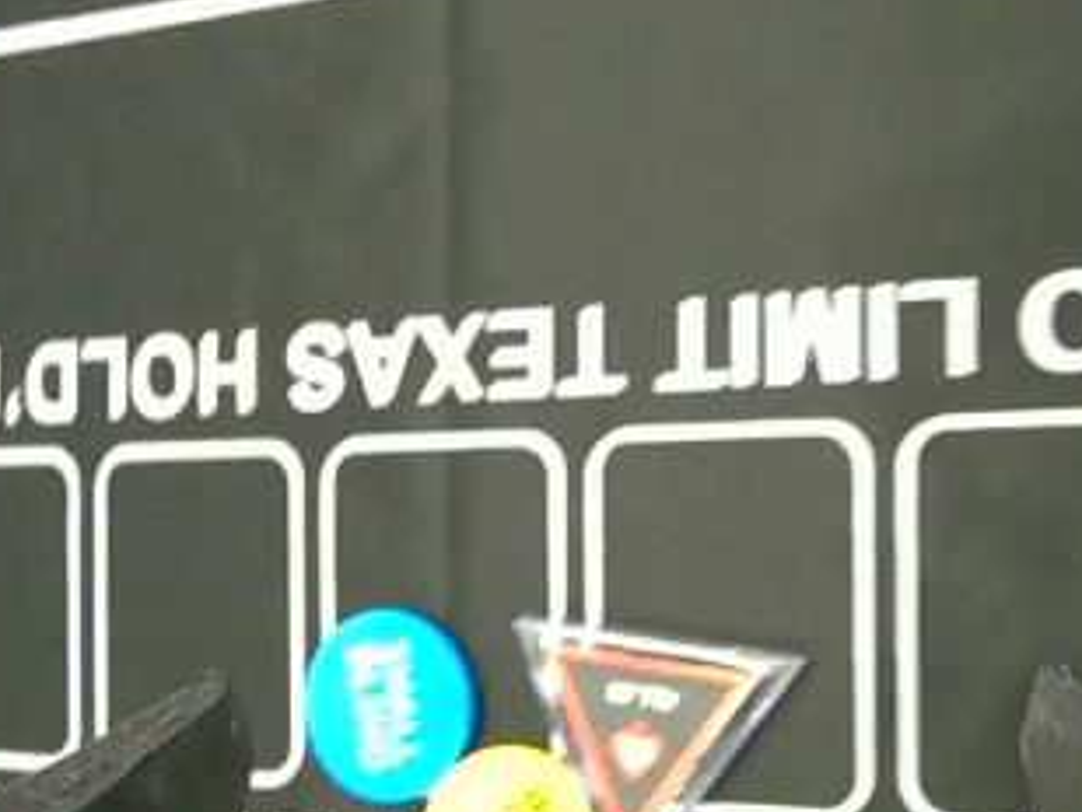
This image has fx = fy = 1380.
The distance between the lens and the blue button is 360 mm.
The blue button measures 49 mm across.
